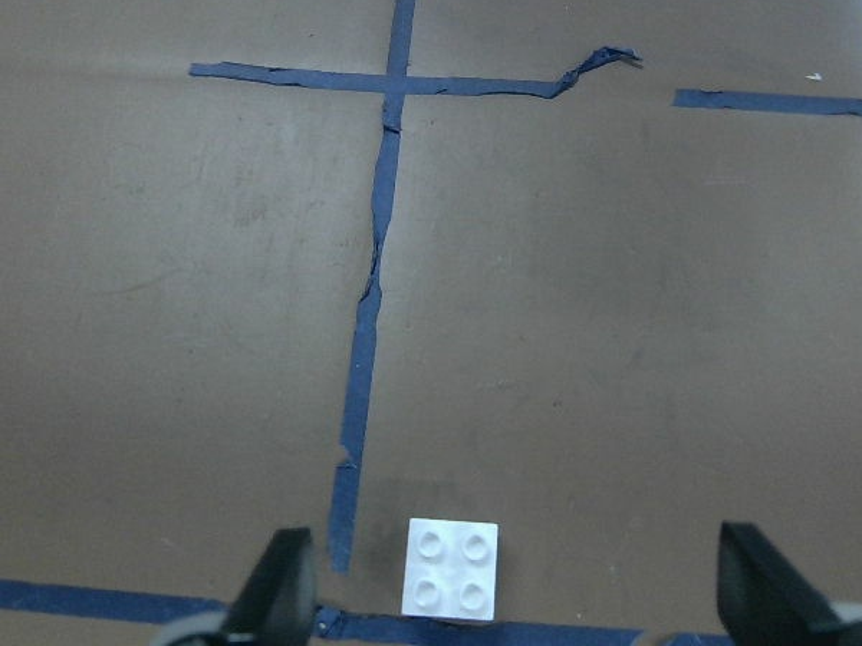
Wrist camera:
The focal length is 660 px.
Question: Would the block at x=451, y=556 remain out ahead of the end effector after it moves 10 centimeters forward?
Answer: No

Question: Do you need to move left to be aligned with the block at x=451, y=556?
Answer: Yes

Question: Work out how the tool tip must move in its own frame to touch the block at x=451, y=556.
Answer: Left: 1.6 centimeters, down: 3.7 centimeters, forward: 6.9 centimeters

